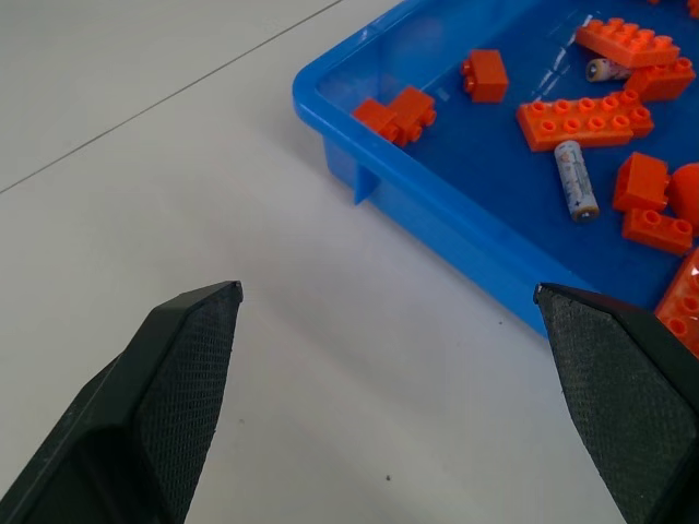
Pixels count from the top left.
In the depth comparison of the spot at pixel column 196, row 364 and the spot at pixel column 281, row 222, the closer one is the spot at pixel column 196, row 364.
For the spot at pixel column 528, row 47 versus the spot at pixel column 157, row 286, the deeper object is the spot at pixel column 528, row 47.
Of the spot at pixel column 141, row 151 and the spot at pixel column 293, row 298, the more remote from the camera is the spot at pixel column 141, row 151.
